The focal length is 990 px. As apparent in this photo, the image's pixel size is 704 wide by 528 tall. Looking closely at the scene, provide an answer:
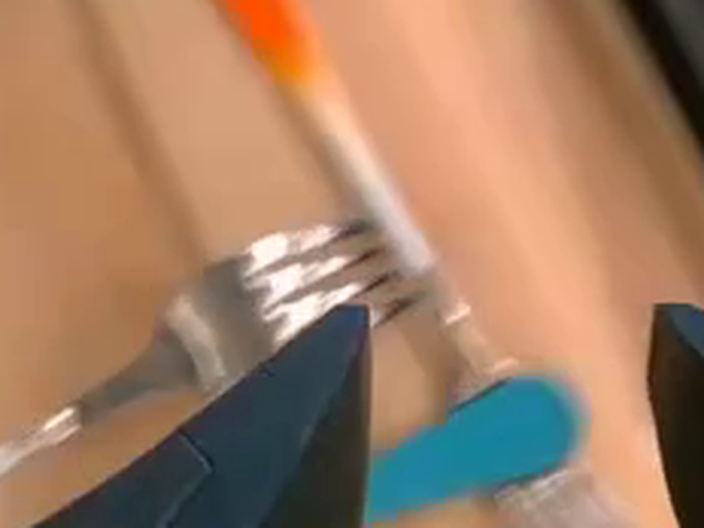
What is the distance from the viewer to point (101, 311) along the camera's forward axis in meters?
0.211

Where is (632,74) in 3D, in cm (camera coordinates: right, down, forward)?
(7.7, -5.2, 26.2)

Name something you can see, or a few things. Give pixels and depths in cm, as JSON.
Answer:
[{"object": "teal handle", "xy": [462, 453], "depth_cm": 21.4}, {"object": "orange-handled fork", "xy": [271, 7], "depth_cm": 23.8}]

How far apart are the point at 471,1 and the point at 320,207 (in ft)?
0.240

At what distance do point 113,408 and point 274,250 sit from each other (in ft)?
0.147

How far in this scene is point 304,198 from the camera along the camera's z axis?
9.01 inches

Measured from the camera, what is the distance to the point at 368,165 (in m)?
0.233

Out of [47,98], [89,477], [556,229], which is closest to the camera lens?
[89,477]

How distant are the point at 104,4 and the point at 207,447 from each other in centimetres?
17.9

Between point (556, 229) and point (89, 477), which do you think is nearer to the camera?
point (89, 477)

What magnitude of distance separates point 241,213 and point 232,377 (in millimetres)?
38

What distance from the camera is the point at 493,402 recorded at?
21.9 cm

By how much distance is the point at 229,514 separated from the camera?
0.065 m

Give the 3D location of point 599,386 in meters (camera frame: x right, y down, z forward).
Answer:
(0.059, 0.029, 0.232)

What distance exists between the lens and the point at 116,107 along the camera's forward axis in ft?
0.737

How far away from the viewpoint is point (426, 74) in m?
0.246

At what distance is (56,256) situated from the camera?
0.212 m

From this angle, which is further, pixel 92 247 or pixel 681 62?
pixel 681 62
